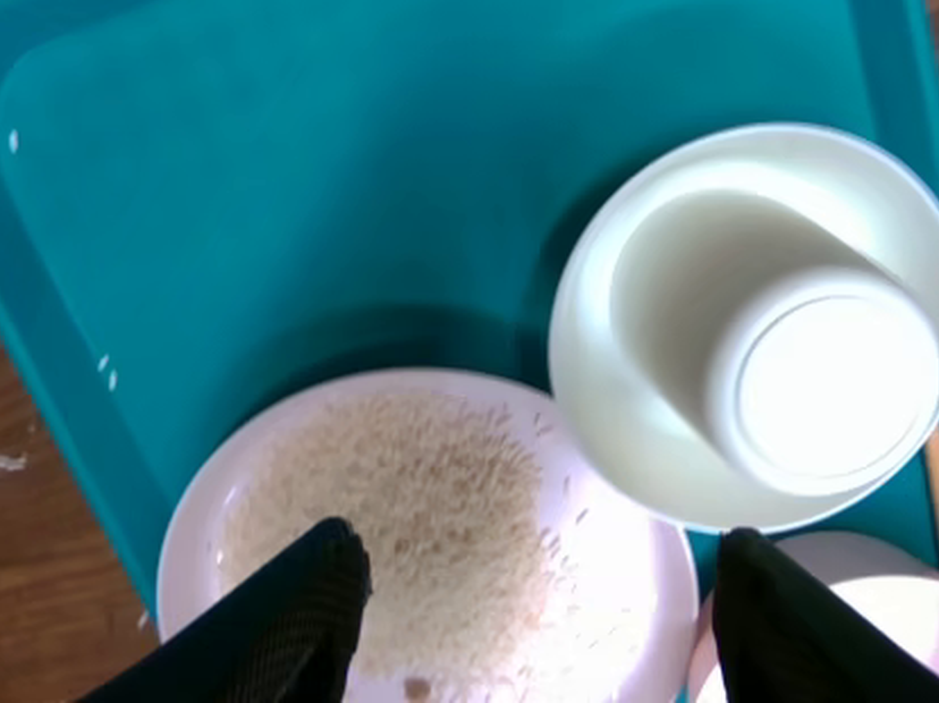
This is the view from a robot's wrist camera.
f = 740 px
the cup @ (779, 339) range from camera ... 164 mm.
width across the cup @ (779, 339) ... 56 mm.
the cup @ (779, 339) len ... 86 mm.
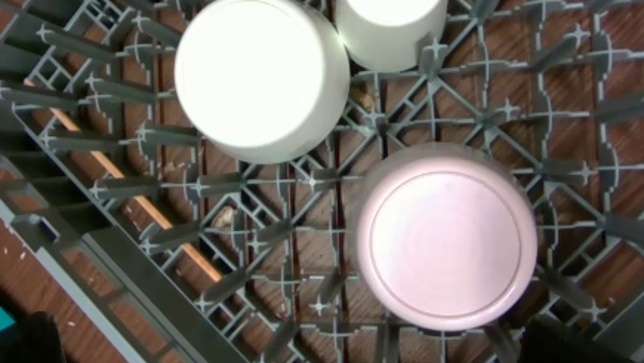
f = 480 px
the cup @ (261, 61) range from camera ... 295 mm.
